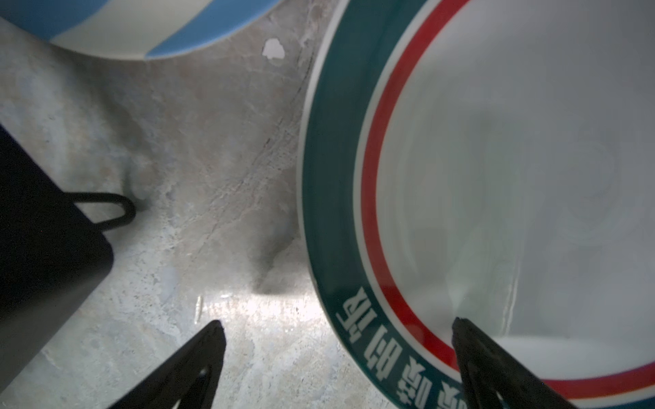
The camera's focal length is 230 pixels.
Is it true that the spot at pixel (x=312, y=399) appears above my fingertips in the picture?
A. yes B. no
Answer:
B
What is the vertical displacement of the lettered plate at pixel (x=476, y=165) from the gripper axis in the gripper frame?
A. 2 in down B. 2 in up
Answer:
B
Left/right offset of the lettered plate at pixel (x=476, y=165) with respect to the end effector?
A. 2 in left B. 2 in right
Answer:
B
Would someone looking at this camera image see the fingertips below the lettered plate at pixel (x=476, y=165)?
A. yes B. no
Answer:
A
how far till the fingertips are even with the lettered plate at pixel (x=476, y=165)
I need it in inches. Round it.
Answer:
1 in
